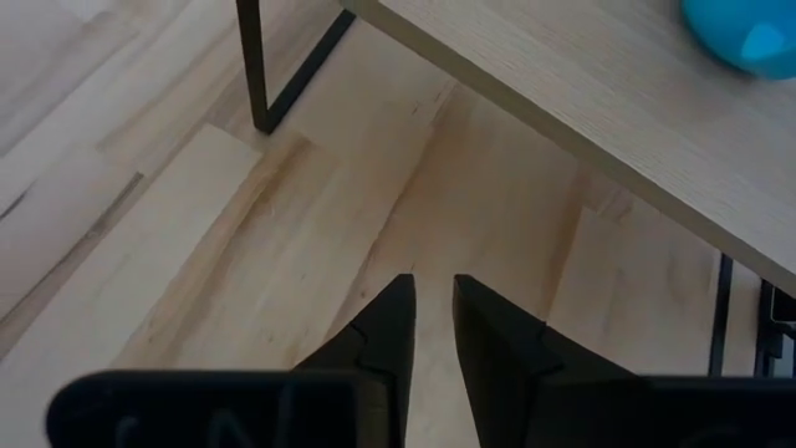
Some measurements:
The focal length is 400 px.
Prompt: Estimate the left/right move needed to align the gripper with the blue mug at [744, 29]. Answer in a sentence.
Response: The left/right gap between the gripper fingers and the blue mug at [744, 29] measures 13.7 cm to the right.

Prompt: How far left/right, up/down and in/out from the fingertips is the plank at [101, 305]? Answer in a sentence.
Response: For the jaws to reach the plank at [101, 305], they need to travel 17.8 cm to the left, 6.1 cm down and 9.8 cm forward.

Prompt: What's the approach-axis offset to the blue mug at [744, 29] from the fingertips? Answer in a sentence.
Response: The along-axis distance from the fingertips to the blue mug at [744, 29] works out to 9.4 cm.

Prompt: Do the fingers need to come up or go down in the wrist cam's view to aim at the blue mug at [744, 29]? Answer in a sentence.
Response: In the camera picture, the jaws need to travel toward the blue mug at [744, 29] by going up.

